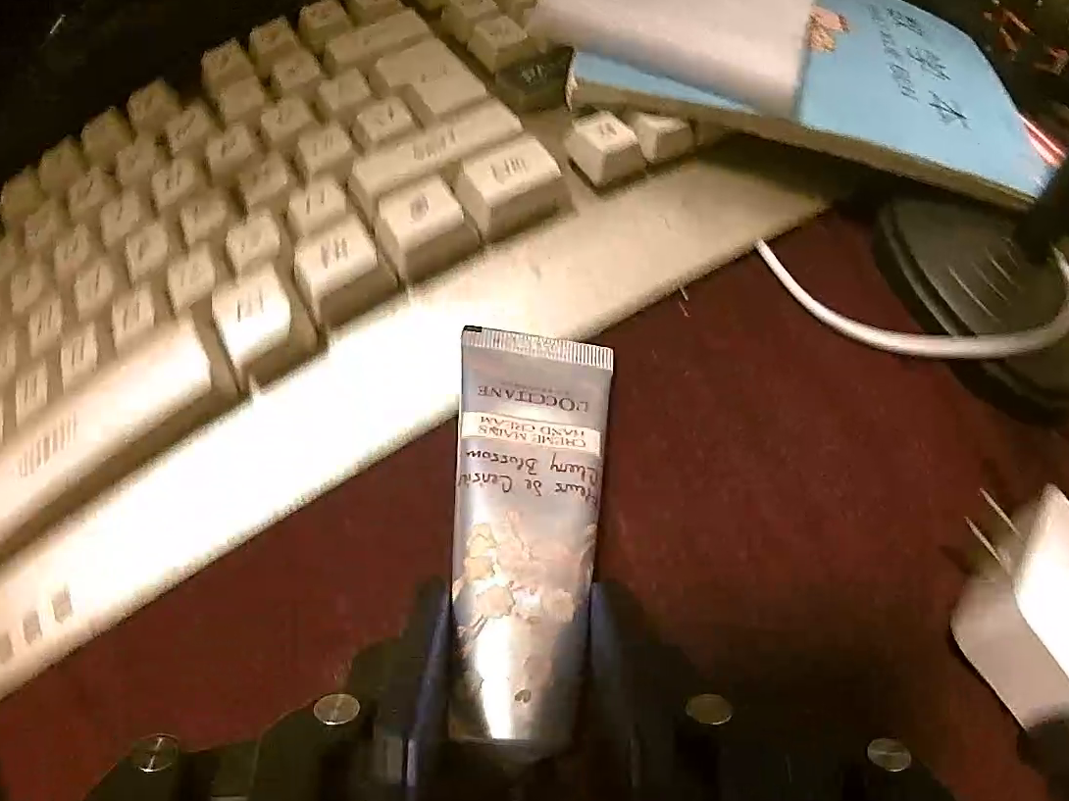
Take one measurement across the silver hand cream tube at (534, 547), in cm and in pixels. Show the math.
True size ≈ 2.8 cm
Opposite edges: (454, 540), (593, 553)
Apparent size = √((593 − 454)² + (553 − 540)²) = 140 px
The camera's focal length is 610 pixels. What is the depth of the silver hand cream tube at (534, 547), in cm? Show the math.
Depth = focal length × true size ÷ apparent size = 610 × 2.8 ÷ 140 = 12.2 cm
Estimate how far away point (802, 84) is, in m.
0.133
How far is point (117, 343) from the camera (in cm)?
12.6
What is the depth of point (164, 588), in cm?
12.8
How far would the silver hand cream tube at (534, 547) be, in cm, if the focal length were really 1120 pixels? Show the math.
Depth = focal length × true size ÷ apparent size = 1120 × 2.8 ÷ 140 = 22.4 cm
